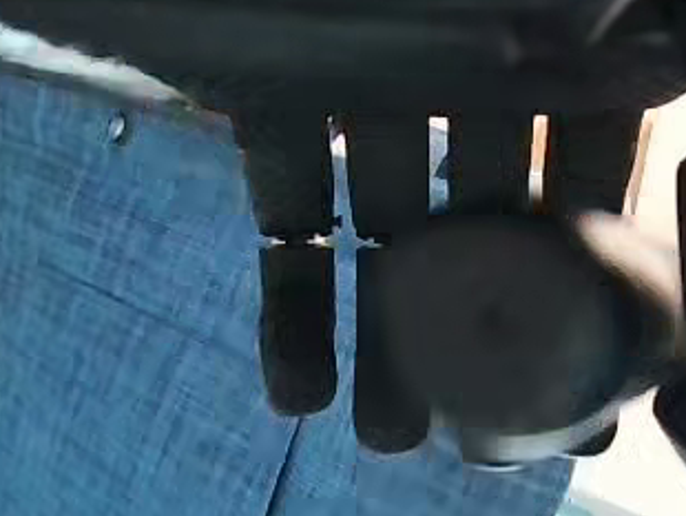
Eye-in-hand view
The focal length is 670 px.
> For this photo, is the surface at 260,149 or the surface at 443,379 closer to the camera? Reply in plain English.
The nearer to the camera, of the surface at 260,149 and the surface at 443,379, is the surface at 443,379.
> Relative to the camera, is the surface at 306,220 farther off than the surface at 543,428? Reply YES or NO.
YES
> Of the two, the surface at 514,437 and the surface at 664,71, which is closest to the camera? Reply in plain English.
For the surface at 514,437 versus the surface at 664,71, closer to the camera is the surface at 664,71.
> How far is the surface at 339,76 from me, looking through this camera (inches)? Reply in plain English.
The z-distance from the camera to the surface at 339,76 is 2.6 inches.
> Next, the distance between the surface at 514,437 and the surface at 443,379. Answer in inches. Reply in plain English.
The straight-line distance between the surface at 514,437 and the surface at 443,379 is 0.5 inches.
